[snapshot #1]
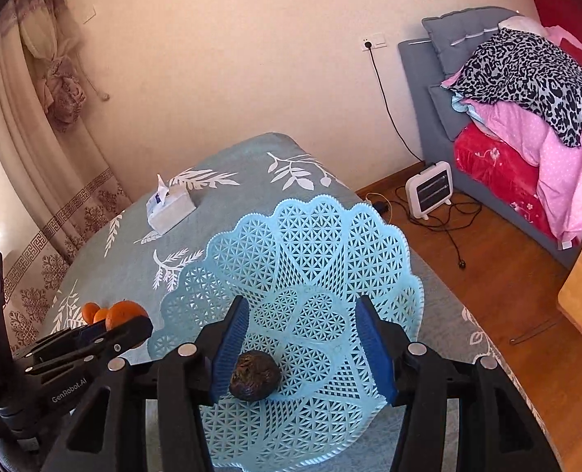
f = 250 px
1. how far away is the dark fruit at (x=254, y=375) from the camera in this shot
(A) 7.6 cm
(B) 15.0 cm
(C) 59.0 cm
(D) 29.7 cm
B
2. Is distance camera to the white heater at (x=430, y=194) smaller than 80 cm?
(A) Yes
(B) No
B
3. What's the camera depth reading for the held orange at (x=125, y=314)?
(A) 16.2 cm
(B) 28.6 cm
A
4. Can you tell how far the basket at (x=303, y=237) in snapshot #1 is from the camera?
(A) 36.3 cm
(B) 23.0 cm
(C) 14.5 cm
B
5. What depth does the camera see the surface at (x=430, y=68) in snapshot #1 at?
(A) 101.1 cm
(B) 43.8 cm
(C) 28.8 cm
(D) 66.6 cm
A
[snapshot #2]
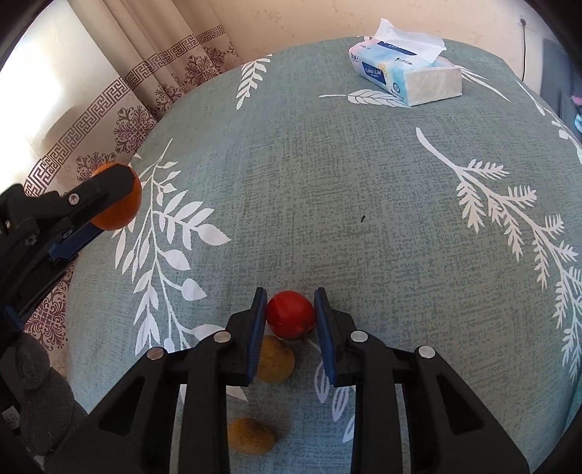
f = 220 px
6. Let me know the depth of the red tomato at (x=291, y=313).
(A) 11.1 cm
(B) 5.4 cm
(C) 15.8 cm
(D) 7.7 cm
A
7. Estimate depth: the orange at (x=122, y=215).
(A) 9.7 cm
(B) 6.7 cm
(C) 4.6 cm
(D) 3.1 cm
A
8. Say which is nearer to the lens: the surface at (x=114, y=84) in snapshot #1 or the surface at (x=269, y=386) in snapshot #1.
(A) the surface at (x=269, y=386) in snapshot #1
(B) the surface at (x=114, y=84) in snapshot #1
A
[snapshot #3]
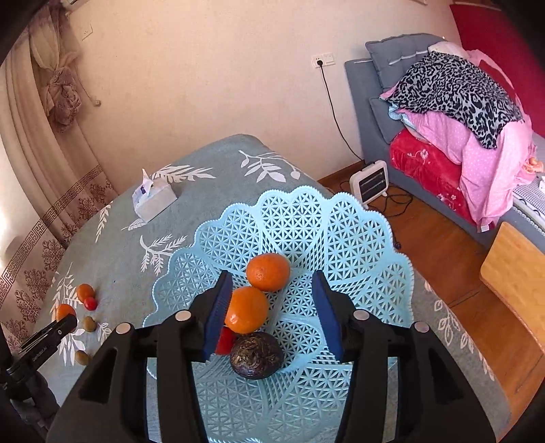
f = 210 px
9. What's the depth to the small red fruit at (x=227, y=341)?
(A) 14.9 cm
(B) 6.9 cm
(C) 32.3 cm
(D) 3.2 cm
A
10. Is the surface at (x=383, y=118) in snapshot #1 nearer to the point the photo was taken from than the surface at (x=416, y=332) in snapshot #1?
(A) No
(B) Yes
A
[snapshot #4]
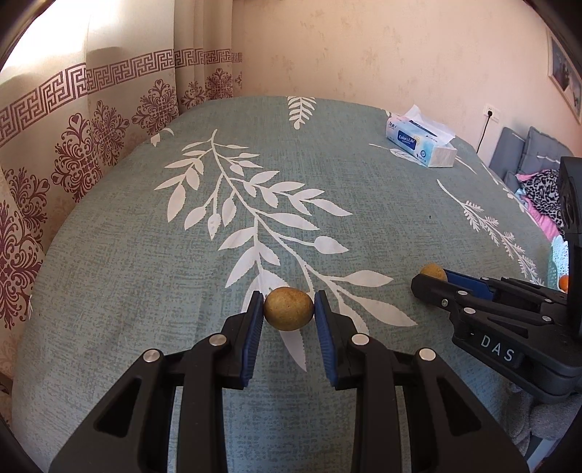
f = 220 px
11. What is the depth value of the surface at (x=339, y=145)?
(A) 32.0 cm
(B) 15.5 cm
A
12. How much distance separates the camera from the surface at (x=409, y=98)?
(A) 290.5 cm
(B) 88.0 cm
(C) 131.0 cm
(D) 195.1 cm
B
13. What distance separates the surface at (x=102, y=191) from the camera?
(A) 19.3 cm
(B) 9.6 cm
A
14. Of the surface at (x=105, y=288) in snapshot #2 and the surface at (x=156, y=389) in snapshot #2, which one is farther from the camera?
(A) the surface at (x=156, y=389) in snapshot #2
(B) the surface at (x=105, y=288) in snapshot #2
B
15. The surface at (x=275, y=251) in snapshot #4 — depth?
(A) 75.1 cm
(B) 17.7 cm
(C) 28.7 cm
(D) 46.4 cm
B
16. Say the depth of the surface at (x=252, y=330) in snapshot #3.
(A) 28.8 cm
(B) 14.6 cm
B
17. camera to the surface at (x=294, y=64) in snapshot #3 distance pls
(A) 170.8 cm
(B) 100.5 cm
B
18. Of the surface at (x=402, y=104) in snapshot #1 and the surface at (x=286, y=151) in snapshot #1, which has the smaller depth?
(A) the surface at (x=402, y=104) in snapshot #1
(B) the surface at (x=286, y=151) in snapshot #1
B
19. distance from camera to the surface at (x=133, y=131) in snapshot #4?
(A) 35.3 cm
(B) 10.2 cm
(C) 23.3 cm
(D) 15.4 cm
A
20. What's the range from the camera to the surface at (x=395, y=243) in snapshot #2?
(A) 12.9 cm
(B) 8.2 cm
A
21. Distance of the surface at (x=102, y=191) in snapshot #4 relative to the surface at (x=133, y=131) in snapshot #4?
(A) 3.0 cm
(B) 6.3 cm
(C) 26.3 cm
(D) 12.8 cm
C
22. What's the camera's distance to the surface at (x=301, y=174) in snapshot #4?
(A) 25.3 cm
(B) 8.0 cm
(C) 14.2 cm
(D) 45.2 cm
A
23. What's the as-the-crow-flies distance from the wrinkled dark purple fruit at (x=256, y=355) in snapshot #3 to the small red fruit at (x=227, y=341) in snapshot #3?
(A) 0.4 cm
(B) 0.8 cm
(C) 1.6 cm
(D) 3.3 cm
D
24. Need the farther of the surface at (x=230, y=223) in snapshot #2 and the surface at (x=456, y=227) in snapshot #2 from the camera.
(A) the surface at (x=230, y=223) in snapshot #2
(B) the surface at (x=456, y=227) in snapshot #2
A
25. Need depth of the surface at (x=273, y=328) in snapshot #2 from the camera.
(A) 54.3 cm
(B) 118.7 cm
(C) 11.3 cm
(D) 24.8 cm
C
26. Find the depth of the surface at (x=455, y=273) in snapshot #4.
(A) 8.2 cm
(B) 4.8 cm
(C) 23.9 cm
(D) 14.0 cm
D
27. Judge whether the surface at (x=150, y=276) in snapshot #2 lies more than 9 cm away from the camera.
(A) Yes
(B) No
A
